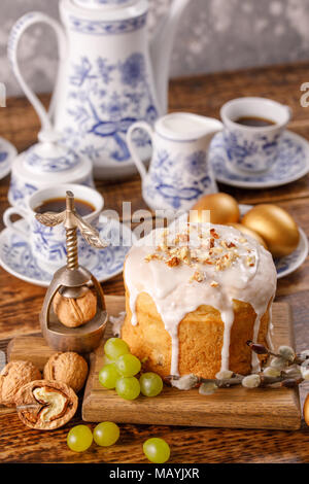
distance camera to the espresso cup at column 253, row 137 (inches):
41.2
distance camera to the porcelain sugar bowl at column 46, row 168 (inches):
38.9
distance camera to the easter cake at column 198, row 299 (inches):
30.8
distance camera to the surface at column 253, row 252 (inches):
32.2
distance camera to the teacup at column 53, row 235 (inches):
36.2
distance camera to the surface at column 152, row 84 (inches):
41.9
